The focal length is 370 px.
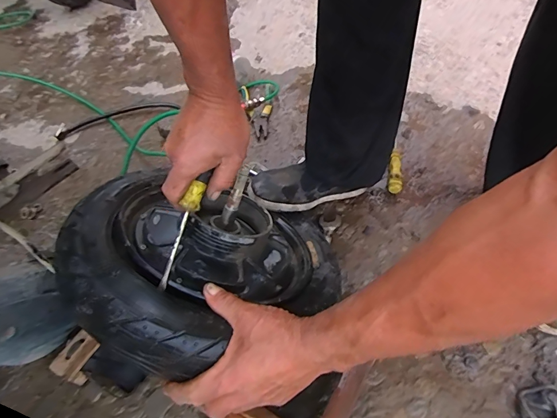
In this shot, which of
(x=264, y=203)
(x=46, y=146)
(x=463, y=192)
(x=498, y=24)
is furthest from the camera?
(x=498, y=24)

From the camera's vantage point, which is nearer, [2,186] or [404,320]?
[404,320]

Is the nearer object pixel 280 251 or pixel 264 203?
pixel 280 251

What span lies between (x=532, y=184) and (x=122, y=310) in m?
0.350

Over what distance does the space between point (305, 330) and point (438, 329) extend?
0.122m

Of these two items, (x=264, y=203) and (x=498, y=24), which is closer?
(x=264, y=203)

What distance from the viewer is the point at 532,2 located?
1.155m

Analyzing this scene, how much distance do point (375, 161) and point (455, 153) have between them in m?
0.263

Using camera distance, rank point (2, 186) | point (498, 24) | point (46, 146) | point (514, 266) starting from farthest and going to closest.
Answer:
point (498, 24), point (46, 146), point (2, 186), point (514, 266)

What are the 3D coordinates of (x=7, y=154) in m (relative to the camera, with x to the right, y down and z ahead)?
(-0.651, -0.130, 0.884)

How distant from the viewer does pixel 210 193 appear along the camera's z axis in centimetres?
42.0

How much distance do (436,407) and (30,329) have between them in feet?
1.788

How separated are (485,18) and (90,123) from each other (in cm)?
117.5

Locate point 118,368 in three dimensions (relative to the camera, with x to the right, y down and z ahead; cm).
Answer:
(-23.3, 23.2, 53.5)

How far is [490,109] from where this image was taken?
861mm

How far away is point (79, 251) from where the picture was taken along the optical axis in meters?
0.400

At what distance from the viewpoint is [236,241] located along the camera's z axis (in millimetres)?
456

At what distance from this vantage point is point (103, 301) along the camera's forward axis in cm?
36.2

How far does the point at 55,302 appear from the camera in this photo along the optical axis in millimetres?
489

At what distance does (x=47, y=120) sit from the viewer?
950 mm

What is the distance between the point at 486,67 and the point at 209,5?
92.7 cm

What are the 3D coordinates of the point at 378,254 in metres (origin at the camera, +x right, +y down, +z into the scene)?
(0.177, 0.079, 0.651)

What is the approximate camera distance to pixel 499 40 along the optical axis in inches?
41.11
